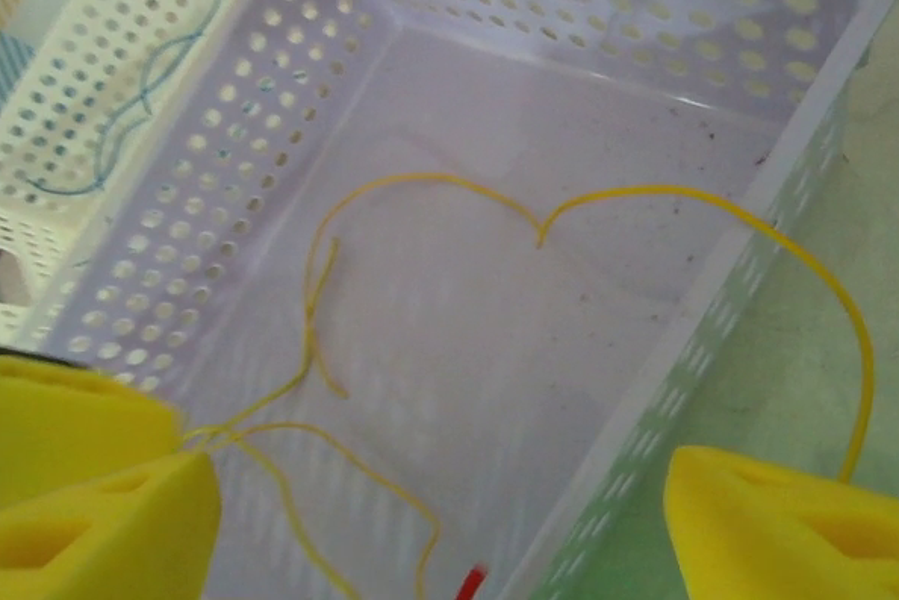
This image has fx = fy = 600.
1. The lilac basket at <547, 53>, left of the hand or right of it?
right
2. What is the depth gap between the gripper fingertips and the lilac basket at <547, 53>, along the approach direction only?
204mm
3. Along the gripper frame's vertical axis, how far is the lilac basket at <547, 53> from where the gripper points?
up 38mm
